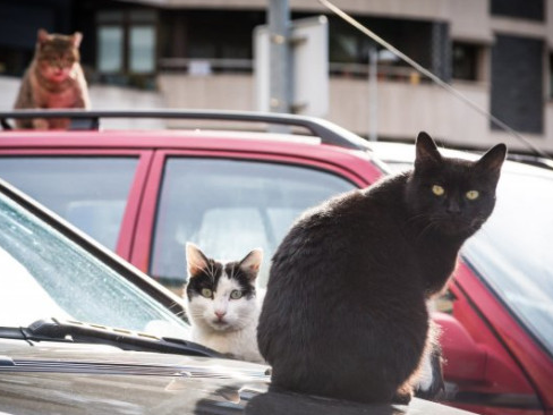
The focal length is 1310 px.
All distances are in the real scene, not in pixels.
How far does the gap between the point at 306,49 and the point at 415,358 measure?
315 inches

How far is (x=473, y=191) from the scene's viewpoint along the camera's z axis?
396 centimetres

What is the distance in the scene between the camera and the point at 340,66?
125 feet

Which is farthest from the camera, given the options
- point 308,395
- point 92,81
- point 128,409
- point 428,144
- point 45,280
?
point 92,81

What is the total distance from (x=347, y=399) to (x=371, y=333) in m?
0.34

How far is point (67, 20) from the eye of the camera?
35365 millimetres

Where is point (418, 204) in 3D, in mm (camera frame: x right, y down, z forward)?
(405, -8, 3748)

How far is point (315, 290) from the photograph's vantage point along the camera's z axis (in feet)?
10.3

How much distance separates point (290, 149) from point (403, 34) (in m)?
36.3

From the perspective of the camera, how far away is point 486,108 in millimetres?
40872

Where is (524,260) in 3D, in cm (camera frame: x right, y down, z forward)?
(84, 18, 444)

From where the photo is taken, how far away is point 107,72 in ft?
120

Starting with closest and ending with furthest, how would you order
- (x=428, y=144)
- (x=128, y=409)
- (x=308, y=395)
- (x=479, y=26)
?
(x=128, y=409), (x=308, y=395), (x=428, y=144), (x=479, y=26)

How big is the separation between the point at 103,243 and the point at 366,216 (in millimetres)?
1762

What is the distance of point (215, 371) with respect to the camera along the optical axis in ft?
8.47

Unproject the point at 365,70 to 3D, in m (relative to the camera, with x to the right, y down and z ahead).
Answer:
(2.60, -3.99, 38.41)

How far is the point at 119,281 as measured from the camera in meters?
3.40

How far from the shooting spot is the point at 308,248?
3.26 meters

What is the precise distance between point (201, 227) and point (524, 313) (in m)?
1.36

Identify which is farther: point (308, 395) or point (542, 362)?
point (542, 362)

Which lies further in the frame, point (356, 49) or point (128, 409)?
point (356, 49)

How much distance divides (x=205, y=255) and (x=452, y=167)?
40.3 inches

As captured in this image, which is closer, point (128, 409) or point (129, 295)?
point (128, 409)
